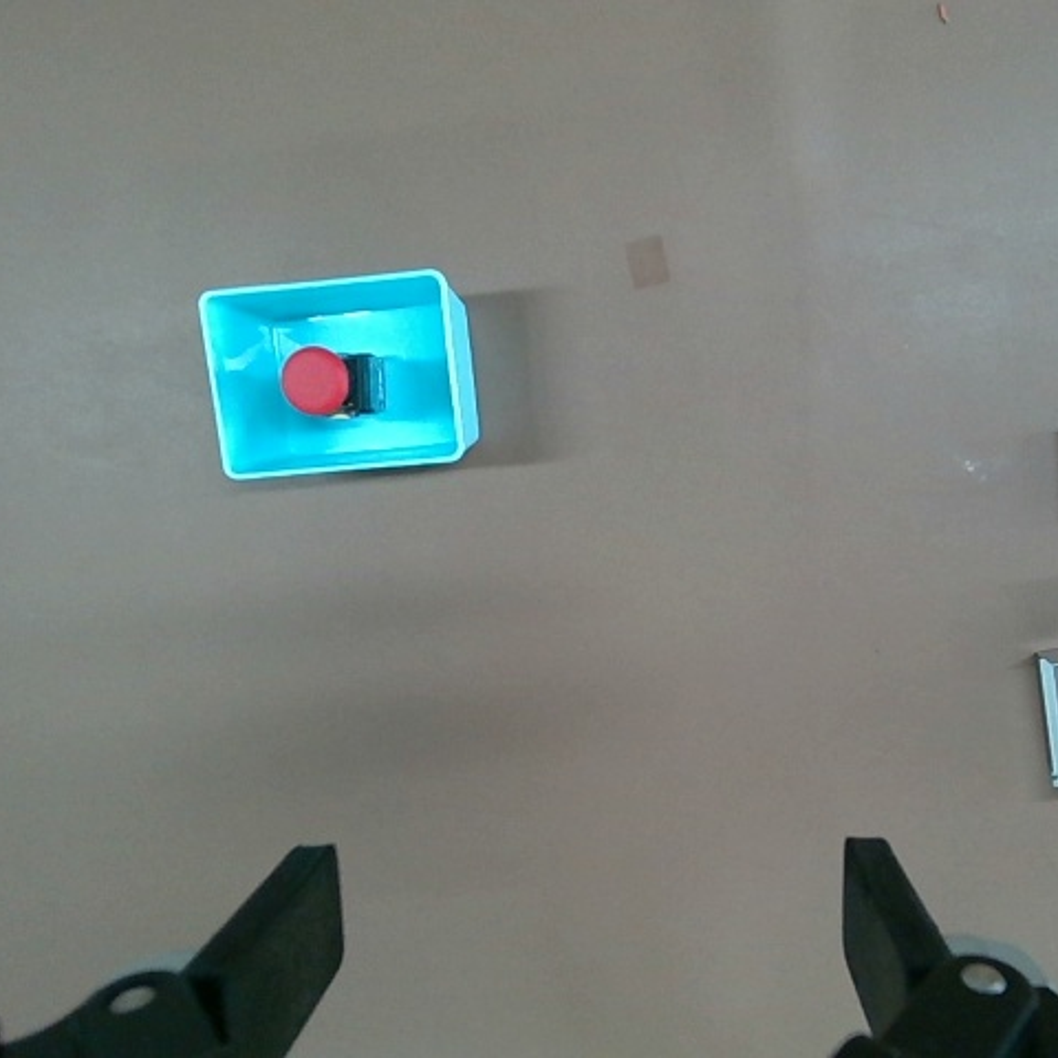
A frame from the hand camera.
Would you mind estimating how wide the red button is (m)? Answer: 0.038m
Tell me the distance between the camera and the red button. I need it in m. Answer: 0.479m
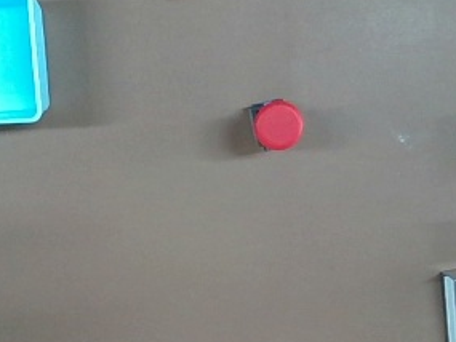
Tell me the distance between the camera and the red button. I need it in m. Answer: 0.487m
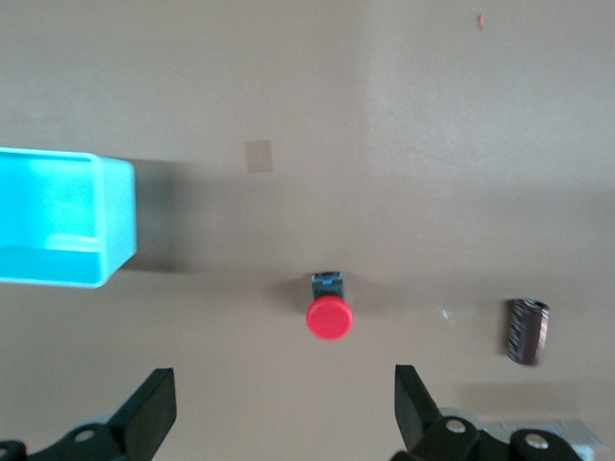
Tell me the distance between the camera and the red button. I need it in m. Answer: 0.304m
